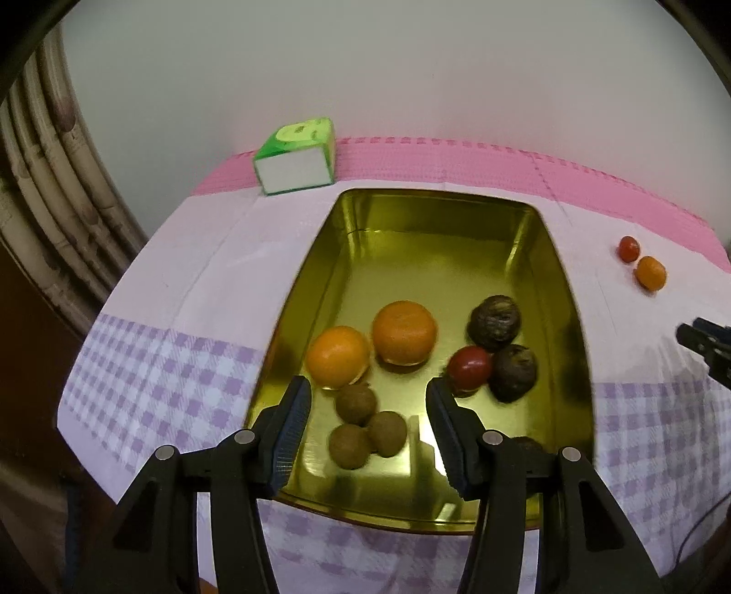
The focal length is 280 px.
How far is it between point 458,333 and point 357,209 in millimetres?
141

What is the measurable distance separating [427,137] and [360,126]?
0.117 metres

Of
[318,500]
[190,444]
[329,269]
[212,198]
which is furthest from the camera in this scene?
[212,198]

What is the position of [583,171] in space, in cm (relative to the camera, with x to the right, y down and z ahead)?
(37.5, -23.9, 33.5)

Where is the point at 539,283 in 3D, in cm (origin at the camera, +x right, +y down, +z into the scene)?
(13.9, -2.1, 19.7)

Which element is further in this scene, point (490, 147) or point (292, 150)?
point (490, 147)

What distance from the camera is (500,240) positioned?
0.792 feet

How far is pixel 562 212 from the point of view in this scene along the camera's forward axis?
0.271 metres

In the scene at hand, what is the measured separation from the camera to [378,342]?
16.9 centimetres

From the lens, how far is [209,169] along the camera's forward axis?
51.8 centimetres

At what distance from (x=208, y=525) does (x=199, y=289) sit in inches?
8.52

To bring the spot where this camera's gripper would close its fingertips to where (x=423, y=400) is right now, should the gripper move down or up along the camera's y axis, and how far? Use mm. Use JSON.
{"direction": "down", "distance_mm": 23}

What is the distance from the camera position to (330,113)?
1.304 feet

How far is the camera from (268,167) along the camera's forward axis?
0.306m

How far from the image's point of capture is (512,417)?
152 mm

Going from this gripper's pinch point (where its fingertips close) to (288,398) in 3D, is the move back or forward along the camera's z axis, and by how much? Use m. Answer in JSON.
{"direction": "back", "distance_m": 0.033}

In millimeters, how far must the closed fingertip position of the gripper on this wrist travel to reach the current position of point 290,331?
62

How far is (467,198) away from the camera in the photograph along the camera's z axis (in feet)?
0.715

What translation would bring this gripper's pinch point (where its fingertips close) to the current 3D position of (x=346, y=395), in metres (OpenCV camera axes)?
(-0.011, 0.014, 0.022)

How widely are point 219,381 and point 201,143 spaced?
0.562m

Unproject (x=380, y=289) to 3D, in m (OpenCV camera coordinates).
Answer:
(0.011, -0.016, 0.222)

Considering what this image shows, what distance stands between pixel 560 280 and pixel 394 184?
234 millimetres

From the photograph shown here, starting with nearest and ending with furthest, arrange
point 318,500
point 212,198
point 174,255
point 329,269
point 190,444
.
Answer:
1. point 318,500
2. point 190,444
3. point 329,269
4. point 174,255
5. point 212,198

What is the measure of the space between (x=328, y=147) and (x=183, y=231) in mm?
228

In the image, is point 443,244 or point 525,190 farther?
point 525,190

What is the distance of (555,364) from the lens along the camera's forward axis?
0.158 meters
